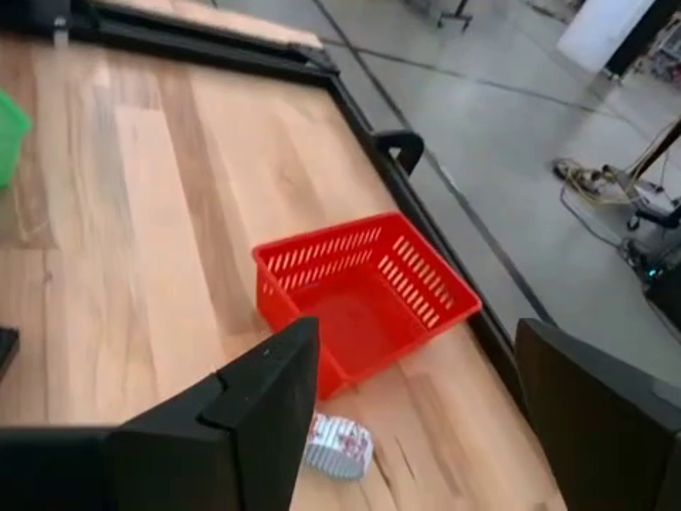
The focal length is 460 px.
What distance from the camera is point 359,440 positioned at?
26.7 centimetres

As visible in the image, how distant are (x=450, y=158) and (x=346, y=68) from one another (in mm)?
959

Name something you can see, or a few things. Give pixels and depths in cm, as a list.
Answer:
- red basket [363,297]: 39.9 cm

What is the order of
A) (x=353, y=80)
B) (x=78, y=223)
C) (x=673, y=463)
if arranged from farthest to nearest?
1. (x=353, y=80)
2. (x=78, y=223)
3. (x=673, y=463)

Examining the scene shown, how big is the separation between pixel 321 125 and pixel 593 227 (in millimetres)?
2741

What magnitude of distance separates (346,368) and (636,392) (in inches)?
11.26

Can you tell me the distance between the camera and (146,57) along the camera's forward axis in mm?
533

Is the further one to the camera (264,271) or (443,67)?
(443,67)

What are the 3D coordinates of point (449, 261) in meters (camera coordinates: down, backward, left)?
(0.006, -0.452, -0.108)

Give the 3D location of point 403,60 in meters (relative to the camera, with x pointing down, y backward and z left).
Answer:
(-1.514, -3.547, -0.496)

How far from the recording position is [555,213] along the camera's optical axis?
2.732 meters

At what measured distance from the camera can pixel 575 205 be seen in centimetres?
292.1

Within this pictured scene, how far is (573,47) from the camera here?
208.36 inches

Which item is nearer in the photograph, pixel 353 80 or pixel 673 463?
pixel 673 463

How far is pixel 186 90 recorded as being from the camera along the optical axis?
0.516m

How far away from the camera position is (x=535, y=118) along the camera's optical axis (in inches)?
149.80

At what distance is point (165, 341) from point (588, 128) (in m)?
4.716

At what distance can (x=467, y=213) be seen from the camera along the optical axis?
2.345m
